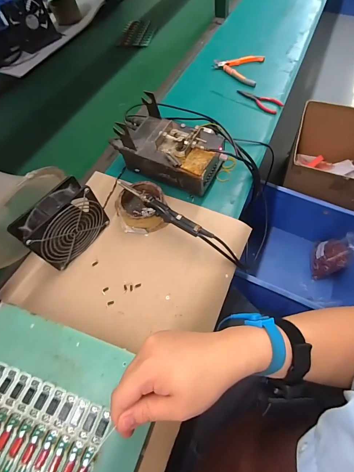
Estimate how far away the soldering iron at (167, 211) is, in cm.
48.1
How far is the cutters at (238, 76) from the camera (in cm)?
79.2
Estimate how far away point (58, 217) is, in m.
0.434
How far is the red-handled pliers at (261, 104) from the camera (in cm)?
71.1
